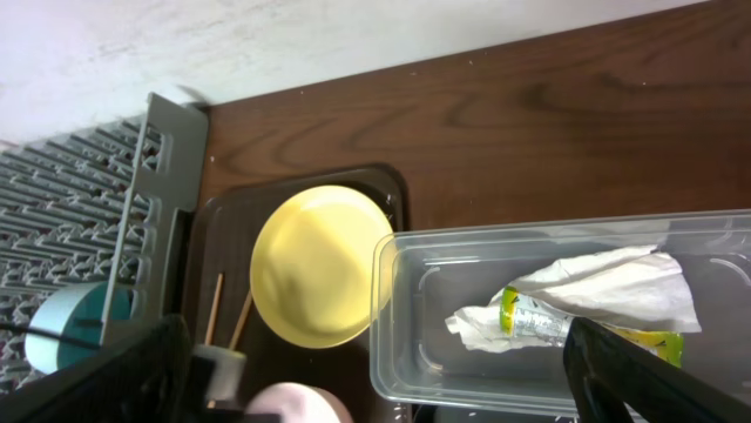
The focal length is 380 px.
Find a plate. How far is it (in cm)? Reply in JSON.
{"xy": [324, 229], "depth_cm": 46.5}
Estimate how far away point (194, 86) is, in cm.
55.6
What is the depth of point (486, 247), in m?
0.355
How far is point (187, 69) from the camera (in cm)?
52.2
